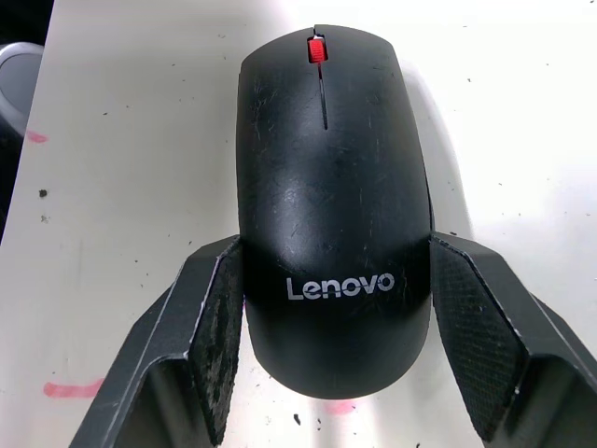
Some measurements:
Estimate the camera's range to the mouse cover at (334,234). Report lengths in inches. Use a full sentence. The camera's distance to the mouse cover at (334,234) comes out to 3.4 inches.
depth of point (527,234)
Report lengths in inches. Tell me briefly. In camera coordinates, point (527,234) has a depth of 4.9 inches.
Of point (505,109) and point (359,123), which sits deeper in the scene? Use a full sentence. Ranking point (505,109) and point (359,123) by depth, the farther comes out as point (505,109).
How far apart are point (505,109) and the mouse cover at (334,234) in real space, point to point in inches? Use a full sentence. Between point (505,109) and the mouse cover at (334,234), the distance is 3.8 inches.
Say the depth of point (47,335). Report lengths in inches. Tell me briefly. Point (47,335) has a depth from the camera of 5.0 inches.
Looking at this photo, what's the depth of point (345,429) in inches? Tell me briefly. Point (345,429) has a depth from the camera of 4.5 inches.
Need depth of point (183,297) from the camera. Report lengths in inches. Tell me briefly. Looking through the camera, point (183,297) is about 2.5 inches away.
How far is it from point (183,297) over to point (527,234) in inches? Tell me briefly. The estimated distance from point (527,234) to point (183,297) is 4.6 inches.
